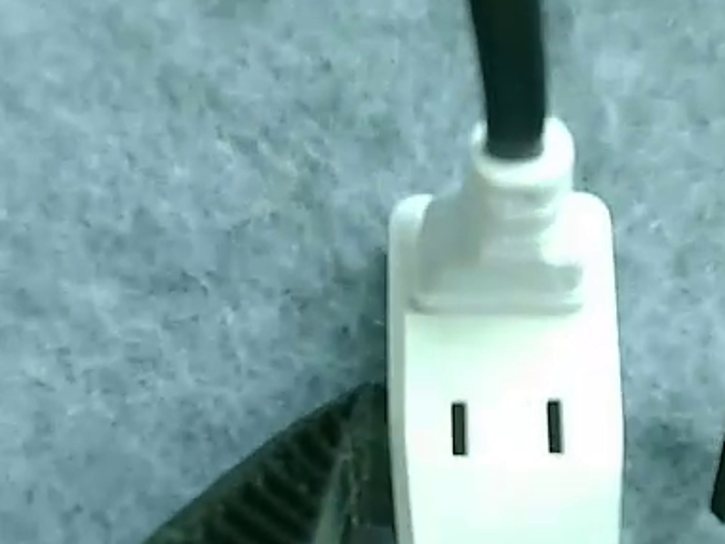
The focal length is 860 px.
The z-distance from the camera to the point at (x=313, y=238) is one hundred thirty-one millimetres.
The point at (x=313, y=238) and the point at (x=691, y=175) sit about sixty millimetres from each other.
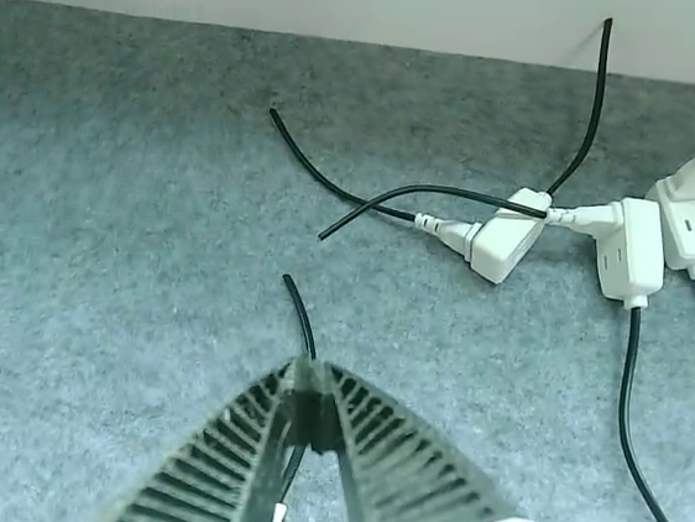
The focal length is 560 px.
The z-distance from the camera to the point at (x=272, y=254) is three hundred thirty-three millimetres.
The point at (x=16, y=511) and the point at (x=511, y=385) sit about two hundred fifty-six millimetres from each other.
